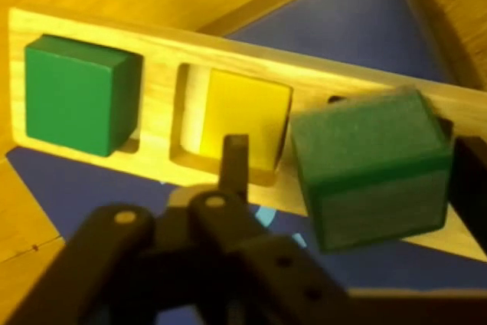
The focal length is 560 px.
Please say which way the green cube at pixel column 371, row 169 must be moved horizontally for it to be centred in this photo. Left.
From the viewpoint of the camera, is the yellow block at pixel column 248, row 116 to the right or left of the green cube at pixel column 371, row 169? Left.
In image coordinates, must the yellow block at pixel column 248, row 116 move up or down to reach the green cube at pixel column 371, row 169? Down.
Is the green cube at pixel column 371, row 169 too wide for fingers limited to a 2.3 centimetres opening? Yep.
